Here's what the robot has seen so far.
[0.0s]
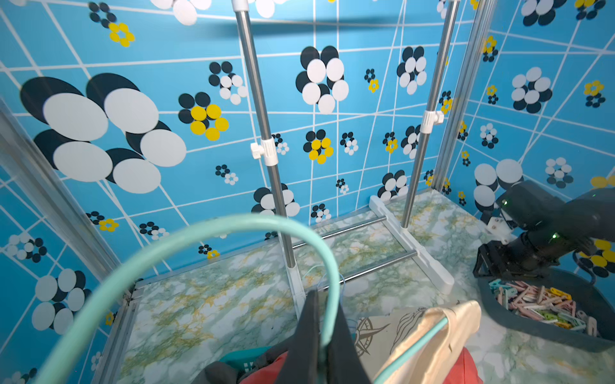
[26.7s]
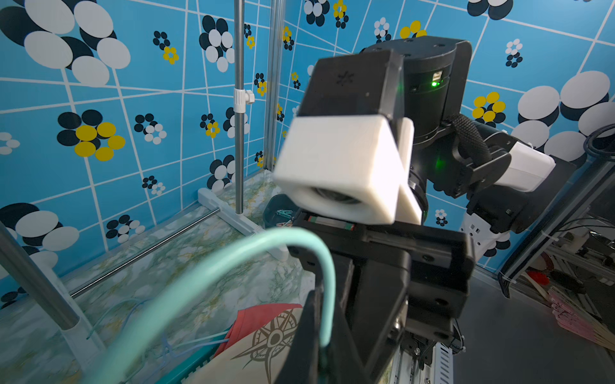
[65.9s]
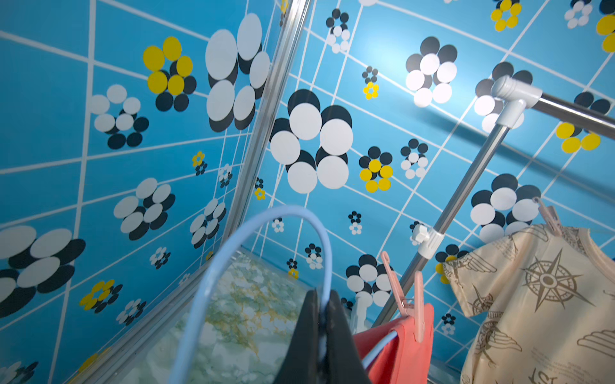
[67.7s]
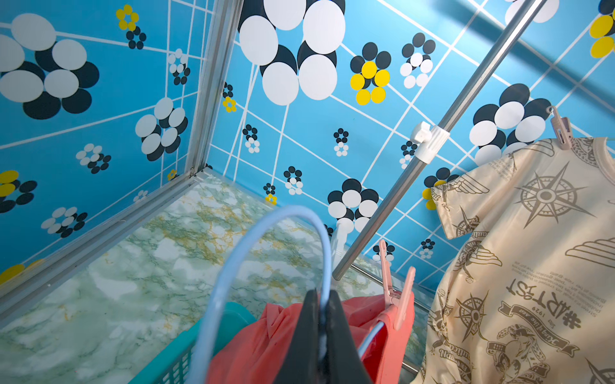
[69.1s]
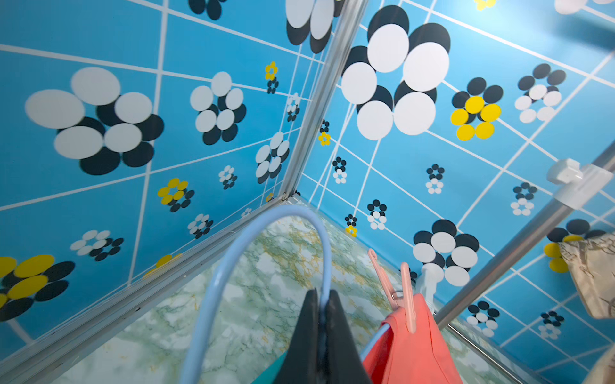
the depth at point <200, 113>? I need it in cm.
32.1 centimetres
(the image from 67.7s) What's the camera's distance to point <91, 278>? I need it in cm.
33.5 centimetres
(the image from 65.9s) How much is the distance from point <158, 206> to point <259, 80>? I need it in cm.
33.5 centimetres
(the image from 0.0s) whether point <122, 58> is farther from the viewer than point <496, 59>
nope
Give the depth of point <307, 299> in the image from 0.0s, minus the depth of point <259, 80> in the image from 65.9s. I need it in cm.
-43.3 centimetres
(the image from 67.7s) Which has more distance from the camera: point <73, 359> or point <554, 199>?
point <554, 199>
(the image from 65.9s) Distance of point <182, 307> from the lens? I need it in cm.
51.1 centimetres
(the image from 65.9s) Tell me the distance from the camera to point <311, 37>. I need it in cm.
53.3 centimetres
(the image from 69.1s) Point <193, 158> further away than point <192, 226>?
nope
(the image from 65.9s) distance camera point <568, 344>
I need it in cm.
37.9 centimetres
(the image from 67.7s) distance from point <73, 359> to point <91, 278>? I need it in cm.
10.2 centimetres
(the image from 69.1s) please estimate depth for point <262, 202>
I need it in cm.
64.8 centimetres
